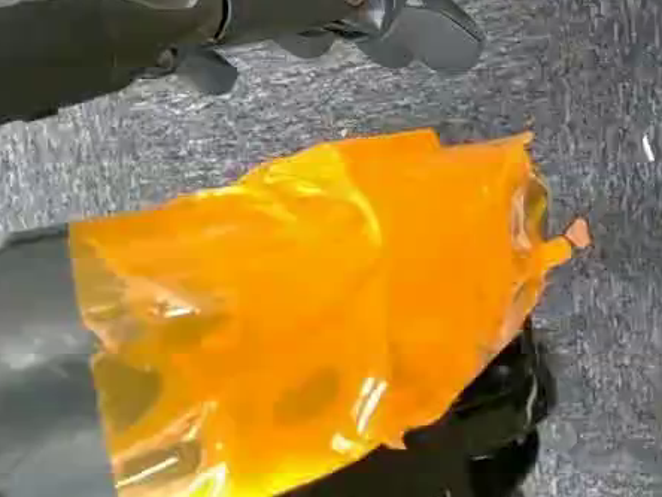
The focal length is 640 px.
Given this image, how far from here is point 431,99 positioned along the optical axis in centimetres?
67.8

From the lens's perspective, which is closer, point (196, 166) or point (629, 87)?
point (629, 87)

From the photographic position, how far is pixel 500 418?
0.272 metres

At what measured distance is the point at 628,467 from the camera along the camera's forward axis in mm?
721

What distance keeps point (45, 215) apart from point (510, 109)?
25.29 inches

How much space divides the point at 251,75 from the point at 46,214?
377mm

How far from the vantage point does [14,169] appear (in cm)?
88.4

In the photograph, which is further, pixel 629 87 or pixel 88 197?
pixel 88 197

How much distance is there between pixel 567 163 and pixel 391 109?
0.628 feet

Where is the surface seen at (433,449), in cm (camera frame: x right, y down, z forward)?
(3.8, 7.6, 24.6)

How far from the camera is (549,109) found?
643mm

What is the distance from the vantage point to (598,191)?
650 millimetres

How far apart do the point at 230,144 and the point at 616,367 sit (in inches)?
19.80

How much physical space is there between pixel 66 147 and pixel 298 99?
34.3 centimetres

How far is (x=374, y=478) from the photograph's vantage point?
225 millimetres

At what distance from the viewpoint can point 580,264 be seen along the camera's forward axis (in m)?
0.675

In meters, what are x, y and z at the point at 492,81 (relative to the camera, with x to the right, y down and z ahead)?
(0.166, -0.172, 0.652)

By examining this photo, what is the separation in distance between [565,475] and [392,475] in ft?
1.963

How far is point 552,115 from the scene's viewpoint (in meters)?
0.643

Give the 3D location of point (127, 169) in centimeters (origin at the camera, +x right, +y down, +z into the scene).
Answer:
(-26.6, -10.4, 82.5)
